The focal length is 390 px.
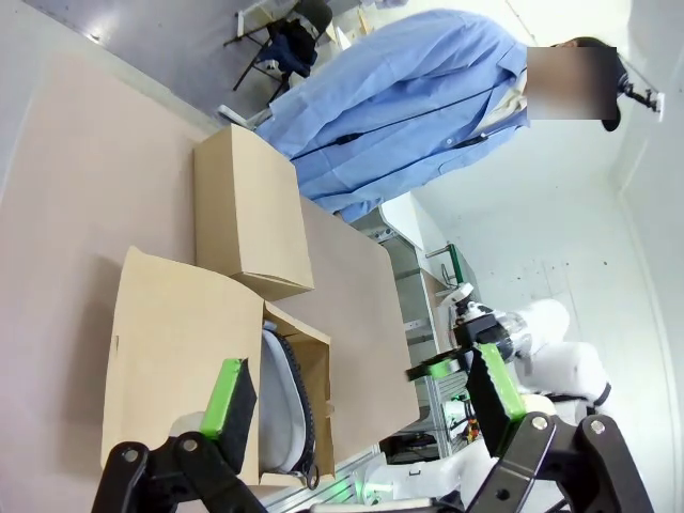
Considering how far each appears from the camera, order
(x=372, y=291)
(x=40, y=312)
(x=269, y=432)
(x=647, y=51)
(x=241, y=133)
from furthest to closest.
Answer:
(x=647, y=51) > (x=372, y=291) > (x=241, y=133) > (x=269, y=432) > (x=40, y=312)

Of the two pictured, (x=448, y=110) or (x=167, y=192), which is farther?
(x=448, y=110)

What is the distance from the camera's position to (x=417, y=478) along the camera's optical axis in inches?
37.42

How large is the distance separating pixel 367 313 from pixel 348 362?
7.75 inches

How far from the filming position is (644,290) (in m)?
2.539

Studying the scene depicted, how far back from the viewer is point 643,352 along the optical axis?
7.837 feet

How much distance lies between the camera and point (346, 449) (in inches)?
29.31

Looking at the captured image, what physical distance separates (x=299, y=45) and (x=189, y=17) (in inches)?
28.97

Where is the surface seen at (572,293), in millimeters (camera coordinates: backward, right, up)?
(-2867, 1942, -263)

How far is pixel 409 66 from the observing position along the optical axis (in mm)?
710

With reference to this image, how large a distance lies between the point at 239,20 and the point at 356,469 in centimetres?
280.9

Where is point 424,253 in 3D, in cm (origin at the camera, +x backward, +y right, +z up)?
(-213.1, 46.3, 4.6)

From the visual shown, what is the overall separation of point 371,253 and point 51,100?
0.957 metres

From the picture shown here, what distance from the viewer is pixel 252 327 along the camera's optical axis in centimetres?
47.3

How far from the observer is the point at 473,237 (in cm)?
346.6

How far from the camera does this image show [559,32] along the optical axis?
2095 millimetres

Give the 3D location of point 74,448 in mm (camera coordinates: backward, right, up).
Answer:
(-288, -266, -185)

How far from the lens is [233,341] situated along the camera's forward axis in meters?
0.436

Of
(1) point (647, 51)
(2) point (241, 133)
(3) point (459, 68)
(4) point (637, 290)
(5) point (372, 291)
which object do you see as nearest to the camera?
(2) point (241, 133)

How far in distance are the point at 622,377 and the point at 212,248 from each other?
3238mm

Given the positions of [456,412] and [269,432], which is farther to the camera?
[456,412]

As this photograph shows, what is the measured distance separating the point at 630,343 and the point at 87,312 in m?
3.421

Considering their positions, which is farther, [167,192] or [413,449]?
[413,449]
